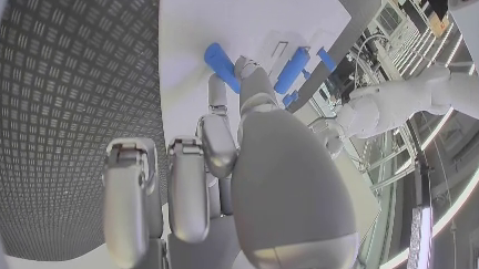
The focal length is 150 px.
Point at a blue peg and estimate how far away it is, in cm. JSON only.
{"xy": [220, 66], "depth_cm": 11.8}
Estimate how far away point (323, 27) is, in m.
0.207
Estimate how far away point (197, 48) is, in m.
0.106
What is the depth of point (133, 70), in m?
0.085
